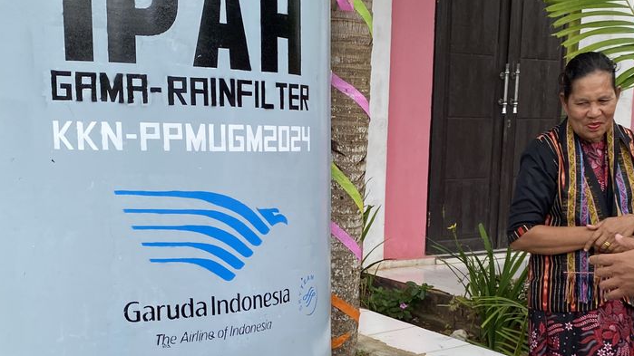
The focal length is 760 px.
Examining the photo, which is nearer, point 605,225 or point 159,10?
point 159,10

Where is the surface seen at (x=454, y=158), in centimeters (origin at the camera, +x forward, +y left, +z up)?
(619, -114, 16)

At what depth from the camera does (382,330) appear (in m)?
3.42

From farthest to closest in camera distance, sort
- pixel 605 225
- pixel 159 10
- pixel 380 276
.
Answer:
1. pixel 380 276
2. pixel 605 225
3. pixel 159 10

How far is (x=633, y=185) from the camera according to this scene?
265 cm

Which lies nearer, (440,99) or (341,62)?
(341,62)

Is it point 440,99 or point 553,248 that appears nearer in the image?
point 553,248

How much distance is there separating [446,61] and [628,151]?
342 cm

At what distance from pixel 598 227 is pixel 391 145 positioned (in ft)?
10.7

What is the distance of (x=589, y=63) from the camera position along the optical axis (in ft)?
8.59

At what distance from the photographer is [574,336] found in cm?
264

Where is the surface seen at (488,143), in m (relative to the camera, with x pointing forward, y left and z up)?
(6.38, -1.46, 0.29)

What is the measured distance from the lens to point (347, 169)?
278 centimetres

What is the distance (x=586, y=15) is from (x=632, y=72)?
373mm

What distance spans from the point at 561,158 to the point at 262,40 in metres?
1.33

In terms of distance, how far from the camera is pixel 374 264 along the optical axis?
5512mm

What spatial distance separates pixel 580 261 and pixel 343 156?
918 mm

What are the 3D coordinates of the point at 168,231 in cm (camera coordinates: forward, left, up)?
(166, 32, -12)

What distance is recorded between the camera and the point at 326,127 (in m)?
2.00

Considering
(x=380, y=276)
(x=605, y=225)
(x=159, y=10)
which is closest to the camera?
(x=159, y=10)

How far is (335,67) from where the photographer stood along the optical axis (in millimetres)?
2720

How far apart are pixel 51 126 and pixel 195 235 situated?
1.23 feet

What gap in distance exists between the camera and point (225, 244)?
68.0 inches
